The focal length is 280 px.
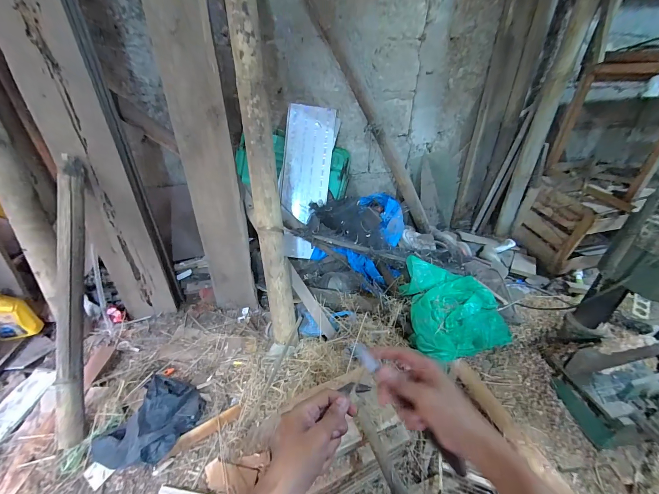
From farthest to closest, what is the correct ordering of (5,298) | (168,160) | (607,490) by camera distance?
(168,160), (5,298), (607,490)

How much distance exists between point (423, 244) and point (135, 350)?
126.6cm

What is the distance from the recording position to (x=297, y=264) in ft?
4.08

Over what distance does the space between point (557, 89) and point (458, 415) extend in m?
1.40

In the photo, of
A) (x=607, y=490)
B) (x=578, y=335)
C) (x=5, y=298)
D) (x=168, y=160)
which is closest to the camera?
(x=607, y=490)

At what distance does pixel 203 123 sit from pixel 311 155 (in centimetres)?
50.7

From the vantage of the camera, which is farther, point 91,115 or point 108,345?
point 108,345

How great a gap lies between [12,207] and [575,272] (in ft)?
7.21

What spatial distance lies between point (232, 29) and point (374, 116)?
24.50 inches

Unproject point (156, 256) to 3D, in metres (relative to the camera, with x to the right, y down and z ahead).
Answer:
(-0.668, 0.037, 1.075)

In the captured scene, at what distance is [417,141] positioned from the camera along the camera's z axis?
146.5cm

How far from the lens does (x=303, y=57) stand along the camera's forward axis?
1.17 metres

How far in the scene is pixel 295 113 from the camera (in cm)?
124.5

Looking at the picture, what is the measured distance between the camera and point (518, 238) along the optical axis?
5.039ft

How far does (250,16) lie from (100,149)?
1.998 feet

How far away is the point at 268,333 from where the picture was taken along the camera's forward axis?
1055mm

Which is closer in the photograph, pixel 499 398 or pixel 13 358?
pixel 499 398

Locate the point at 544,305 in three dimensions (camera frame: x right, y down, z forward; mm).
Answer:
(846, 231, 1096)

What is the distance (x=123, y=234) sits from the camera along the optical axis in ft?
3.25

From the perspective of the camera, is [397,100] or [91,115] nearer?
[91,115]

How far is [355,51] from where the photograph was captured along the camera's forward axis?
1168 millimetres

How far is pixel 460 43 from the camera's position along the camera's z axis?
50.83 inches

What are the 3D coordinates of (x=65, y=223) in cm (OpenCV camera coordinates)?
(-76.0, -6.7, 80.2)
